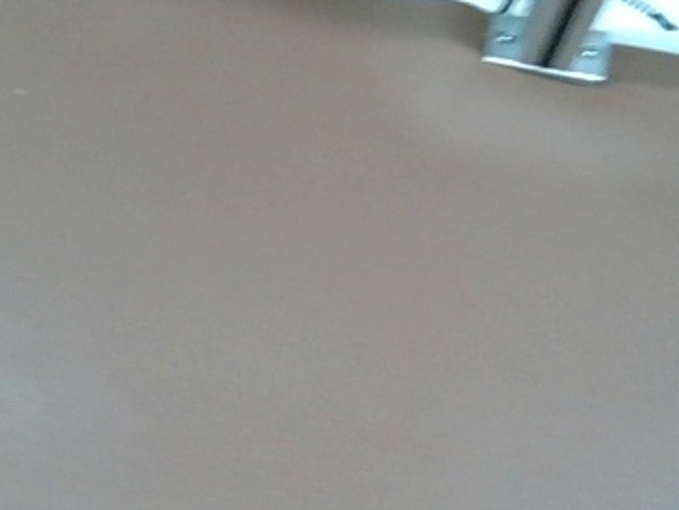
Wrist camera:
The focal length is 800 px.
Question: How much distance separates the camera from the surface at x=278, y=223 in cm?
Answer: 53.4 centimetres.

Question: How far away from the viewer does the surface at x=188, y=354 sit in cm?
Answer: 49.9 centimetres.

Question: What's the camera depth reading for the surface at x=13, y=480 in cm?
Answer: 46.6 centimetres.

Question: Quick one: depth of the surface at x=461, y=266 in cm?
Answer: 52.7 centimetres.

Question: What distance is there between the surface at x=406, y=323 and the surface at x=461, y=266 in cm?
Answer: 5.4 centimetres.

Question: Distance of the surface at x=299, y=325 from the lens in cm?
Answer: 50.9 centimetres.

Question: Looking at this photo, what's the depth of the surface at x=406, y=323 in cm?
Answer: 51.2 centimetres.

